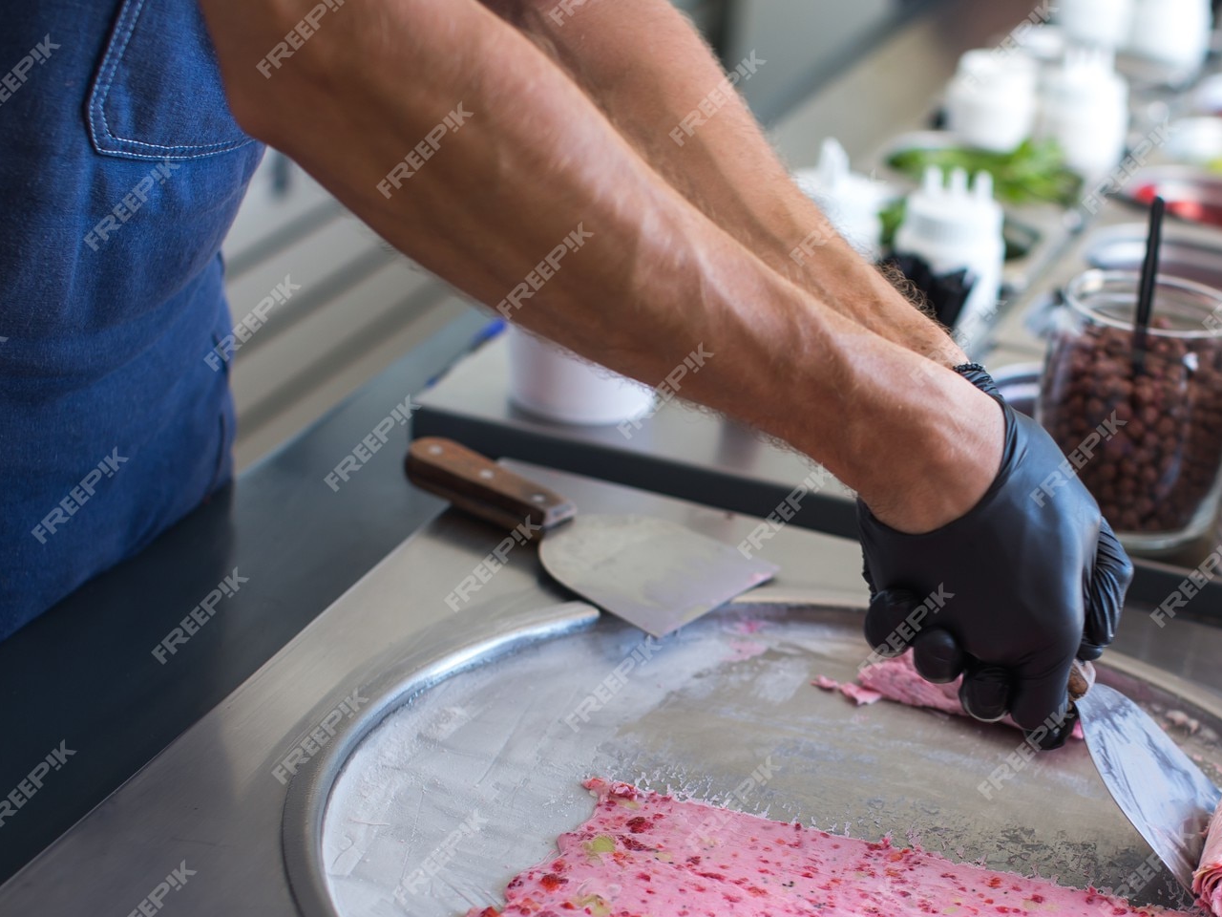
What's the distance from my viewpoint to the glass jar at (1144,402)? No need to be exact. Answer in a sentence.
The estimated depth of the glass jar at (1144,402) from the camera is 121 centimetres.
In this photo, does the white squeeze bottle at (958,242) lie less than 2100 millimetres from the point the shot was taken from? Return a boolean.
true
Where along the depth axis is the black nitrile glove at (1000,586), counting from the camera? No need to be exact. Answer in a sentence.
The depth of the black nitrile glove at (1000,586) is 103 centimetres.
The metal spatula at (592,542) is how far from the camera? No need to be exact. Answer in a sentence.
In this image, the depth of the metal spatula at (592,542) is roughly 119 centimetres.
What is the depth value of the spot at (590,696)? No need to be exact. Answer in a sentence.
The z-distance from the camera to the spot at (590,696) is 112 centimetres.
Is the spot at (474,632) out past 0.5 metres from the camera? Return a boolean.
true
